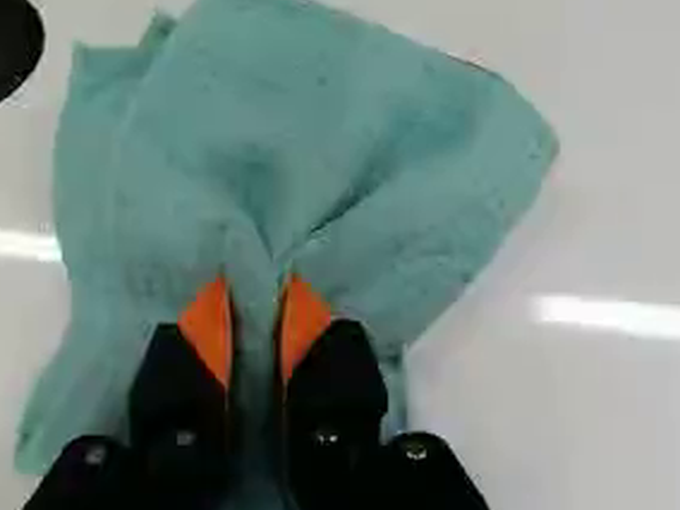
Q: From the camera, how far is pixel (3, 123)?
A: roughly 9.2 inches
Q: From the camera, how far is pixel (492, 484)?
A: roughly 8.1 inches
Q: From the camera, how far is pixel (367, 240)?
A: roughly 7.8 inches
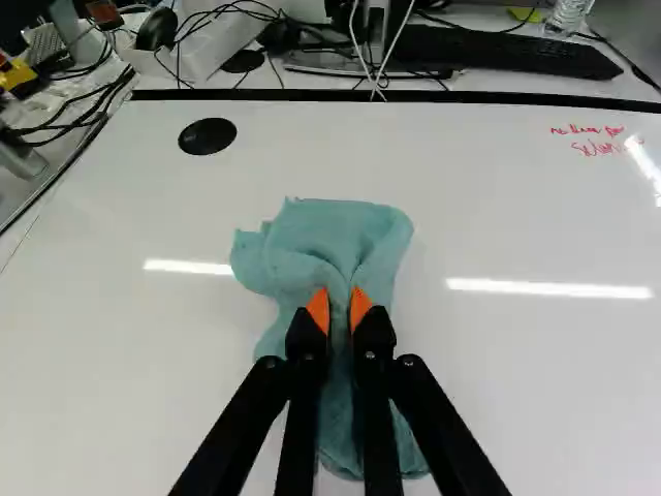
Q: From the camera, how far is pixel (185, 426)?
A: roughly 8.1 inches
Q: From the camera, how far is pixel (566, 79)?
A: roughly 17.4 inches
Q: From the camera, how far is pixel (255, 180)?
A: roughly 13.4 inches
